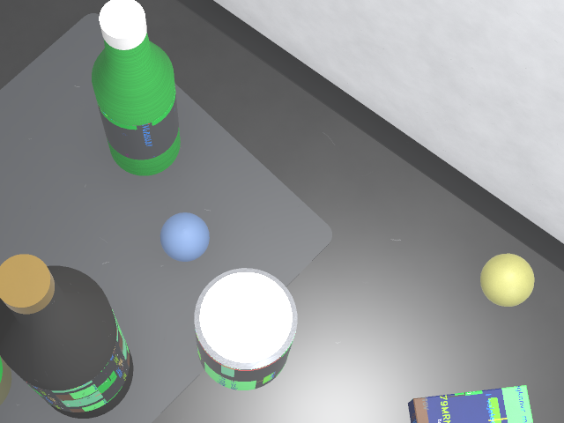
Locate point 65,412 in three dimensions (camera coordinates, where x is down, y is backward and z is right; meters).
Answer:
(0.154, -0.879, -0.165)

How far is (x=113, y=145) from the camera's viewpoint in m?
0.919

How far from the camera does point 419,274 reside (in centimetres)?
95.1

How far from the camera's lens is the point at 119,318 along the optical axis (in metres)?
0.926

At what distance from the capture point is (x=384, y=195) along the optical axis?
0.970 meters

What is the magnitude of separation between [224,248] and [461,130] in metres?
0.758

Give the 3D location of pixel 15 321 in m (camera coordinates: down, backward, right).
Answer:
(0.065, -0.686, -0.159)

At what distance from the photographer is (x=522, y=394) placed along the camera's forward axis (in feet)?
2.945

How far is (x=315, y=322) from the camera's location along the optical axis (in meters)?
0.935

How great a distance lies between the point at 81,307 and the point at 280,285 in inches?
6.90

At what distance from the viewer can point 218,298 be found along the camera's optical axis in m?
0.823

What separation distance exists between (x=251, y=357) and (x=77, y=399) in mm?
125

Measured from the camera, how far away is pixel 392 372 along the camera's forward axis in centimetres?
92.6

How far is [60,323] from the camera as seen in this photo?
2.246 ft

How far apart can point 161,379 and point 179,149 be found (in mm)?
194

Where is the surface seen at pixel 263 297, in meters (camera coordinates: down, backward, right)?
(0.062, -0.825, -0.014)

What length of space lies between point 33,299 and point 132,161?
0.321 m
